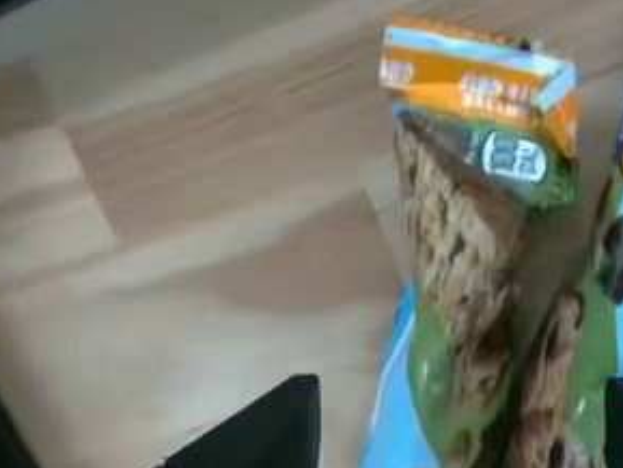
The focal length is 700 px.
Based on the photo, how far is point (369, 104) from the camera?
0.134 metres

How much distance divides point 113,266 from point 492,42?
0.091 metres

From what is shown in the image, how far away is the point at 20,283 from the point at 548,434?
0.381ft

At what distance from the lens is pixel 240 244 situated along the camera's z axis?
0.147m

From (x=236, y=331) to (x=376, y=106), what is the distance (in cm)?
5.7

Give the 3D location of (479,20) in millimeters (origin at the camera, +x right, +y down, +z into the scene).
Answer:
(31, -38, 126)

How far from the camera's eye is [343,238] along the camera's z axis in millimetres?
142

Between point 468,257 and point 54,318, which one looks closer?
point 468,257

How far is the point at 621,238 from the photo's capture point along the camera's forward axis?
0.111 metres

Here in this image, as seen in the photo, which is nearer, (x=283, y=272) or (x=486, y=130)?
(x=486, y=130)

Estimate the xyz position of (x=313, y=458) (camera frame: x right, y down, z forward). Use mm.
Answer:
(0, 32, 99)

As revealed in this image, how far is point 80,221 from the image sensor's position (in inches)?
6.04

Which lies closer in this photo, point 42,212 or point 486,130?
point 486,130

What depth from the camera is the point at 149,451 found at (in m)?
0.167

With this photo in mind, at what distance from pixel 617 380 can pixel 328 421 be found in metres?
0.073

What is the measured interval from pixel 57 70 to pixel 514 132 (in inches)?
3.53

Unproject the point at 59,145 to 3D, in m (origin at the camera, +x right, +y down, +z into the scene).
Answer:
(-0.050, -0.017, 0.150)

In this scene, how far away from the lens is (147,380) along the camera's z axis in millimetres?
161

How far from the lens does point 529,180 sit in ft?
0.372

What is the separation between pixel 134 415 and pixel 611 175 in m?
0.117

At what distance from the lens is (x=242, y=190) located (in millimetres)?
144
